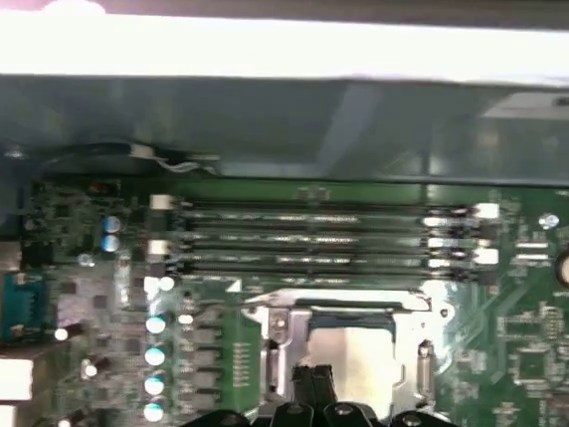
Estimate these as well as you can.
[request] what is distance of the spot at pixel 227,319 to the camera
[reply] 193 mm
[request] Guess how far the spot at pixel 414,250 is from the lens.
[reply] 193 mm
[request] Would you say the spot at pixel 516,239 sits under 400 mm away from the camera?
[reply] Yes
